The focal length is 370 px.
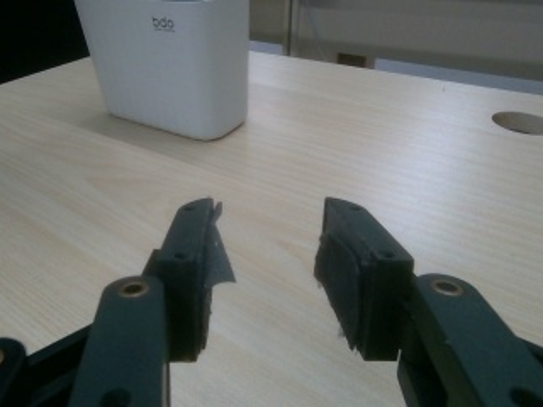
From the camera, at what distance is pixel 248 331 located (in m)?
0.172

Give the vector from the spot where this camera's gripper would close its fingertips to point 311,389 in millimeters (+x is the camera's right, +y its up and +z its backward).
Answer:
(18, -69, -40)

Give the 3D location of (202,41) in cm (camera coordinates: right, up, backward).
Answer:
(-5.0, 11.7, -26.1)

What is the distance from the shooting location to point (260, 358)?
16.1cm

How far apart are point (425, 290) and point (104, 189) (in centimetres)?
24.3

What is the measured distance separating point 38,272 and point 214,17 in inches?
7.98

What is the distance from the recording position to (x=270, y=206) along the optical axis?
0.247 meters

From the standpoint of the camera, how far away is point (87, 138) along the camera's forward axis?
320 mm

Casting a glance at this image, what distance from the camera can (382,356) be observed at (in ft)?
0.266

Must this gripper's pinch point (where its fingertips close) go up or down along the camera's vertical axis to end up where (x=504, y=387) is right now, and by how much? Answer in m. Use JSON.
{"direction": "down", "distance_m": 0.018}

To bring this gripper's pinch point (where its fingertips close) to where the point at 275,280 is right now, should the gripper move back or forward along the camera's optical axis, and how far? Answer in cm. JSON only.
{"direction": "forward", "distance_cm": 8.4}

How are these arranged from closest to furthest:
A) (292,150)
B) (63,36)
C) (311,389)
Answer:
1. (311,389)
2. (292,150)
3. (63,36)

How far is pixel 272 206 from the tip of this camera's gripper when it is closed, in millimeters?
135

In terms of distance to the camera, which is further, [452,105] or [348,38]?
[348,38]

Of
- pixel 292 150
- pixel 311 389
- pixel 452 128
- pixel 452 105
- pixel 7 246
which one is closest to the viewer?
pixel 311 389

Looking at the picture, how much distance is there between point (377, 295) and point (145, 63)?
28.1cm

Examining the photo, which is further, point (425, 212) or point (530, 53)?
point (530, 53)

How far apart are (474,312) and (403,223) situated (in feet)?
0.581

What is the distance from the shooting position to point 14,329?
166 millimetres

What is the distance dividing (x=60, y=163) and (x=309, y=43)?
157.1 cm

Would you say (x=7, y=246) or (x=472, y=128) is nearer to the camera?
(x=7, y=246)

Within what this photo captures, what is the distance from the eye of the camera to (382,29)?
149.4 centimetres

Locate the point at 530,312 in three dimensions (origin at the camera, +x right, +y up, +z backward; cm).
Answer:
(12.2, -5.2, -18.6)

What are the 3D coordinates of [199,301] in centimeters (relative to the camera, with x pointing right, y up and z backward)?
(-1.5, -2.0, -7.4)

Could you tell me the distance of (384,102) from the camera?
38.9cm

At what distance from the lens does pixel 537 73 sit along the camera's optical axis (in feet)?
4.473

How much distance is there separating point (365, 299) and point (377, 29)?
1640 mm
